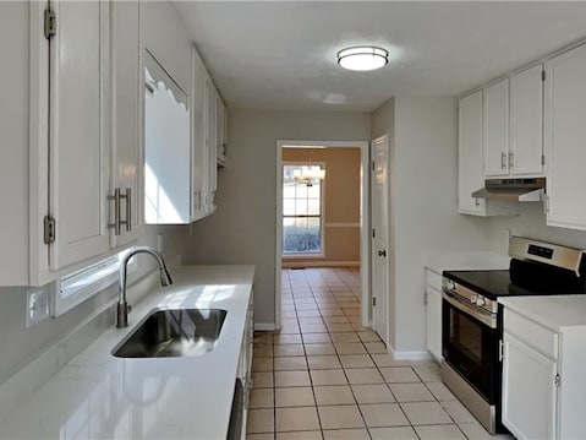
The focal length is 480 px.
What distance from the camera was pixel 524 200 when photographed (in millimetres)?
3156

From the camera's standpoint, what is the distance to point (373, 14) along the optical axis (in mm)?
2348

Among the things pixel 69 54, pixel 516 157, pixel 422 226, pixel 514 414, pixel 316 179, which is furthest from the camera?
pixel 316 179

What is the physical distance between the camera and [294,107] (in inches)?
191

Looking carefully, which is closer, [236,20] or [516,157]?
[236,20]

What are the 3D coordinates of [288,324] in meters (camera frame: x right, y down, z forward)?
(-0.05, 1.19, 5.53)

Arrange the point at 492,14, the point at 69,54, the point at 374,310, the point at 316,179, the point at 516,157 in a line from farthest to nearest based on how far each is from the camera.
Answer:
the point at 316,179
the point at 374,310
the point at 516,157
the point at 492,14
the point at 69,54

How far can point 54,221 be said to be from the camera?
99cm

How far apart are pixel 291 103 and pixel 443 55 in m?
1.90

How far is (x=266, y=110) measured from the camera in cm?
506

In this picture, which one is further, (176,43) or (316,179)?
(316,179)

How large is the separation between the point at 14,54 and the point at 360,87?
3303 mm

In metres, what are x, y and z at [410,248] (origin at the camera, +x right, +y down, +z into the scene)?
(1.06, 0.25, 4.28)

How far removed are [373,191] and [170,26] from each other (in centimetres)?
327

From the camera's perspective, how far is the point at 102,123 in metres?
1.26

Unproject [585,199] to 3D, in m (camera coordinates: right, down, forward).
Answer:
(1.64, -0.12, 2.63)

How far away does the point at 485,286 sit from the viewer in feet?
10.3

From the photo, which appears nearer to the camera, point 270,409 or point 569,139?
point 569,139

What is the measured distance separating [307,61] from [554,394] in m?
2.42

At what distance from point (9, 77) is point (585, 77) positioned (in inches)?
109

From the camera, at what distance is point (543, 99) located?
297cm

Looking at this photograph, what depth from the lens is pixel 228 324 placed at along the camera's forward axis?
2.34m

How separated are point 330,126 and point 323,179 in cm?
490
